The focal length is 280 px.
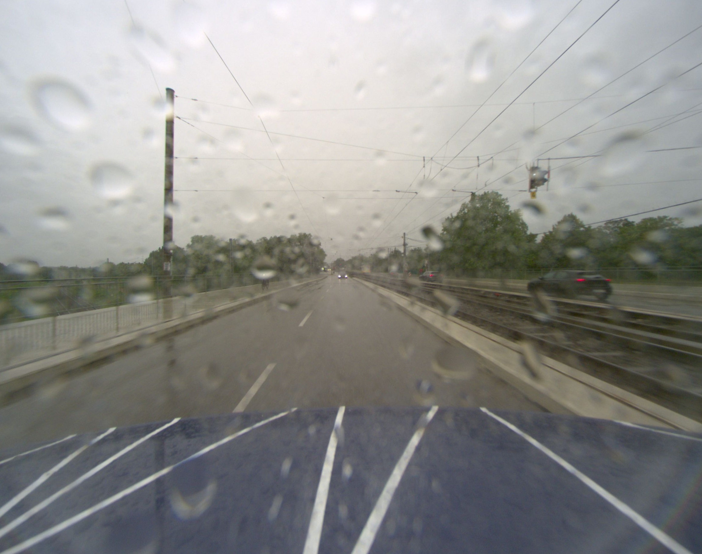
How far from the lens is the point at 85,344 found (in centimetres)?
580

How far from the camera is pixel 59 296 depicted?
8.64 meters

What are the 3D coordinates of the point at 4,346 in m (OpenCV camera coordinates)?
(-7.48, 1.49, 5.75)

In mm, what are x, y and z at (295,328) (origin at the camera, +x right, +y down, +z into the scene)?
(-1633, 1472, 7954)

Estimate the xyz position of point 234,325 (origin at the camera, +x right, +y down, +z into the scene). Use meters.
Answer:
(-3.66, 1.52, 8.53)

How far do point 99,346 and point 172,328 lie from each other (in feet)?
5.84

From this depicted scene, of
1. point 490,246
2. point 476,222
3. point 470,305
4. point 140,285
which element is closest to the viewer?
point 470,305

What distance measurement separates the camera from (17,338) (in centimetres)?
633

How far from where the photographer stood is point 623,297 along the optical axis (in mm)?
11943

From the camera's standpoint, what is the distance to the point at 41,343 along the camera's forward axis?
5.83 meters

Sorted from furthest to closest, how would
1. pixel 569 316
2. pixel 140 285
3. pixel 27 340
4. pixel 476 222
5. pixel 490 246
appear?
1. pixel 476 222
2. pixel 490 246
3. pixel 140 285
4. pixel 569 316
5. pixel 27 340

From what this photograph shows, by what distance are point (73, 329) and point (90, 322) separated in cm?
105

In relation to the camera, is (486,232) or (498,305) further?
(486,232)

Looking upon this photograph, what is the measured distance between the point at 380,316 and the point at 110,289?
1049 cm

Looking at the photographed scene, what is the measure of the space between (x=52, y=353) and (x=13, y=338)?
8.41ft

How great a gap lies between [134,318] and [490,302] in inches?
543

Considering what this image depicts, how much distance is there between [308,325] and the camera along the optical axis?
26.7 feet

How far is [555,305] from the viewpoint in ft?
35.0

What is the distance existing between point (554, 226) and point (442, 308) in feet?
183

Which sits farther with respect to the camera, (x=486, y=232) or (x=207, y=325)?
(x=486, y=232)

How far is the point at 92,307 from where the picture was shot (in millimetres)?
9757

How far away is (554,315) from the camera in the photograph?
873 cm

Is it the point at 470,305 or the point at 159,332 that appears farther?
the point at 470,305
